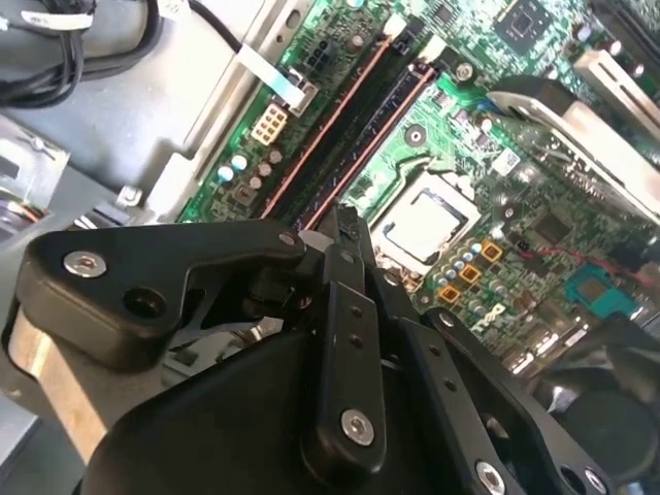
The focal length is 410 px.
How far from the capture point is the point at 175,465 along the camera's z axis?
5.3cm

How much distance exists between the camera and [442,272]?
0.255 meters

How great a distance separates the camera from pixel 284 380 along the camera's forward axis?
74 millimetres

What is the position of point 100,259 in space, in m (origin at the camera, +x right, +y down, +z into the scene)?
(-0.040, 0.002, 0.072)

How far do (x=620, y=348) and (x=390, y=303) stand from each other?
0.164 metres

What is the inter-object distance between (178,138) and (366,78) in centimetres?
11.3

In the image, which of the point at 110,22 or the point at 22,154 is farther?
the point at 110,22

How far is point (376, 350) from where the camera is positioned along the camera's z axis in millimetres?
83

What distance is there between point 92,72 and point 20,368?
0.623 feet

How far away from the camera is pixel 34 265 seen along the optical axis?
6.4cm

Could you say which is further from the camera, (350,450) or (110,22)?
(110,22)

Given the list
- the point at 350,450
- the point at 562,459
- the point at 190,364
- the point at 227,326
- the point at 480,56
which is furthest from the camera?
the point at 190,364

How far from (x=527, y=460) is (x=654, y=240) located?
22.2 centimetres

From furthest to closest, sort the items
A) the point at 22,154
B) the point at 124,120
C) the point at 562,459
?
1. the point at 124,120
2. the point at 22,154
3. the point at 562,459

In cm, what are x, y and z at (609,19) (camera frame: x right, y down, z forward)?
(13.6, -11.0, 19.5)

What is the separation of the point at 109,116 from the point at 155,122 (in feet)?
0.082

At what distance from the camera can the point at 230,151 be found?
220 mm

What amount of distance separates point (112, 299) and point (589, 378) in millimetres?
230

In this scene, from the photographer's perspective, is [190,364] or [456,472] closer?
[456,472]

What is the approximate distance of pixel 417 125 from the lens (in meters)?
0.217

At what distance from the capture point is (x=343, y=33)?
0.646ft

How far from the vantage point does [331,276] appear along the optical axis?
108 mm

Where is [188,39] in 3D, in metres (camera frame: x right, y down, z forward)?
(-0.074, -0.109, 0.212)
